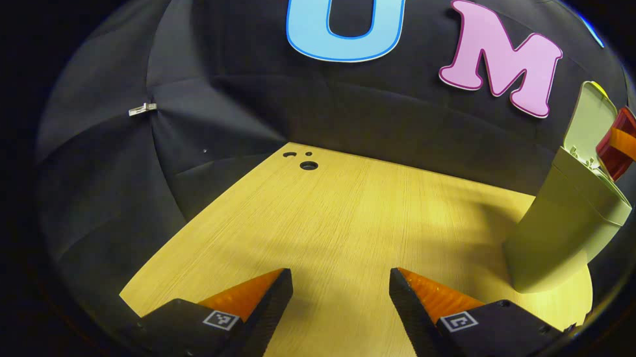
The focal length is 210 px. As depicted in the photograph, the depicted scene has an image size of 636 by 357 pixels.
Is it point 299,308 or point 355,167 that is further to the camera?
point 355,167

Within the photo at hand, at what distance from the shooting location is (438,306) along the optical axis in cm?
8.1

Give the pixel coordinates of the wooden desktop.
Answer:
[345,214]

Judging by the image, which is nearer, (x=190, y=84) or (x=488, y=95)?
(x=488, y=95)

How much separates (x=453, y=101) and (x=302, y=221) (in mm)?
495

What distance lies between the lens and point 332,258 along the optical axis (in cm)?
34.0

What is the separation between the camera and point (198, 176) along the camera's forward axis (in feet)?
2.25

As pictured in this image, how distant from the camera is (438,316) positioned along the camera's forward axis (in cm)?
7.1

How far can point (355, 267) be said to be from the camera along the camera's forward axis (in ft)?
1.05

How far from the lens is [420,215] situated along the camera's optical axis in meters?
0.45

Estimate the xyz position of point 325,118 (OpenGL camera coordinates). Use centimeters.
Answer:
(1.8, 20.2, -59.3)

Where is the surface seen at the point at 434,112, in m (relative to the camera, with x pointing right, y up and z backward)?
(0.302, 0.200, -0.457)

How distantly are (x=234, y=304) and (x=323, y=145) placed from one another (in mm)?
628

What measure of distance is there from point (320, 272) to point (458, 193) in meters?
0.49

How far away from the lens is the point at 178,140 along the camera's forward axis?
23.65 inches

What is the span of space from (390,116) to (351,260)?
1.392 feet

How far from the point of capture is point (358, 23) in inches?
14.11

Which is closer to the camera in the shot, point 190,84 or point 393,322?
point 393,322

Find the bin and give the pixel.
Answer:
(563, 214)
